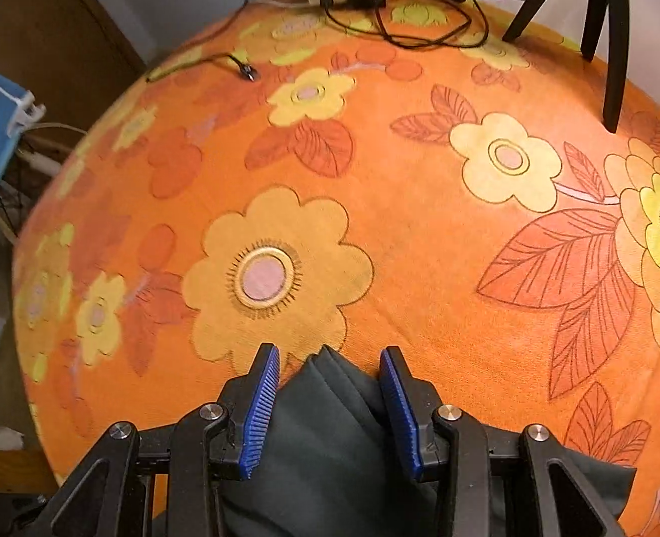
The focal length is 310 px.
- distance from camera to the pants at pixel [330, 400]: 0.113 meters.
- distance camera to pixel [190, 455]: 0.058 meters.
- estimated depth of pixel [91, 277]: 0.190 meters.
